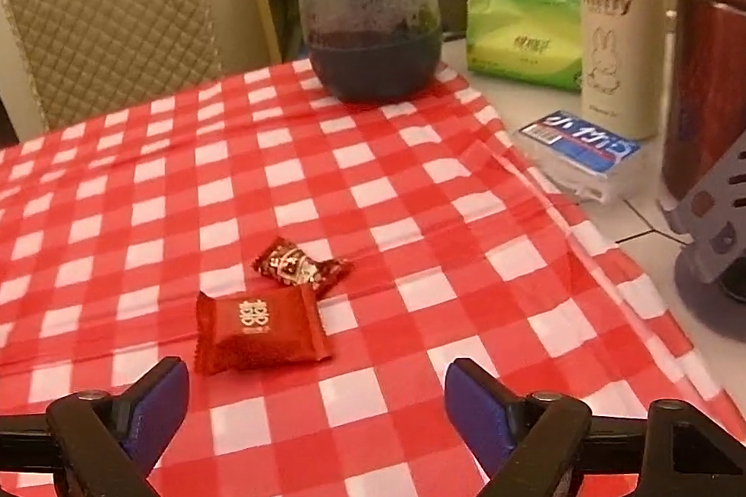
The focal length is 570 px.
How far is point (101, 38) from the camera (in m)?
1.098
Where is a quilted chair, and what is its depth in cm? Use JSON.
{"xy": [113, 17], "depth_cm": 108.3}
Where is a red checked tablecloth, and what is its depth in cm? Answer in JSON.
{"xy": [136, 192], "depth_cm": 46.1}
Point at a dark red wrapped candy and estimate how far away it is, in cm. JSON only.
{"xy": [300, 266], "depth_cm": 32.6}
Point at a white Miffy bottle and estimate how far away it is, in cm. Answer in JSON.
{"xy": [621, 9], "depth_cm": 33.6}
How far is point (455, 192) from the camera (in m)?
0.373
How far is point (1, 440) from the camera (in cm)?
7.8
